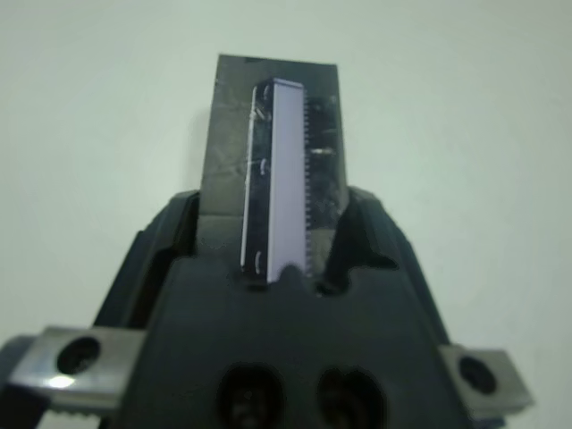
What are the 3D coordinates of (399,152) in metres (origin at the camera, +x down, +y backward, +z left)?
(-0.035, -0.144, -0.070)

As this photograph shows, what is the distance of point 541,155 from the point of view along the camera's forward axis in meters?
0.160

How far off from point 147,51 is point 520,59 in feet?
0.908

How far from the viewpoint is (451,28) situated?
0.203 m

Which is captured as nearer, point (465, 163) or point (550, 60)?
point (465, 163)

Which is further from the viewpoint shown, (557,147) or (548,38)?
(548,38)

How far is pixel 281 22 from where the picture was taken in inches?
6.96

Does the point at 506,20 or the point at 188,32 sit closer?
the point at 188,32

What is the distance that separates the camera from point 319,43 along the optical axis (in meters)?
0.173

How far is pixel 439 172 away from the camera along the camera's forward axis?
0.141 metres

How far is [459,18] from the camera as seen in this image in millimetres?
211

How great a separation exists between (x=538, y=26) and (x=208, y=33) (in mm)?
308

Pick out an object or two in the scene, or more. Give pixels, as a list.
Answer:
- lid (276, 161)

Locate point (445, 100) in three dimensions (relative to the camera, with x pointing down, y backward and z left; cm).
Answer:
(-7.3, -16.6, -11.1)

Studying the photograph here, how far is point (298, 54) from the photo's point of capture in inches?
6.52

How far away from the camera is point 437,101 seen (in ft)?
0.540

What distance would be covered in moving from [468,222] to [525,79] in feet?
0.507

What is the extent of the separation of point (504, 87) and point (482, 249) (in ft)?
0.454
